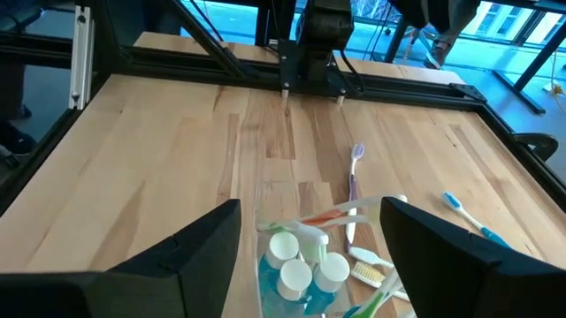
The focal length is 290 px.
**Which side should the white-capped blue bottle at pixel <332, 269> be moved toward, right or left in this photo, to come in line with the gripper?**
Left.

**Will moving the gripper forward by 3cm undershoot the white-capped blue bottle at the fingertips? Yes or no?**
Yes.

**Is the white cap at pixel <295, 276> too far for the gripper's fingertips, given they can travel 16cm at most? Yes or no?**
No.

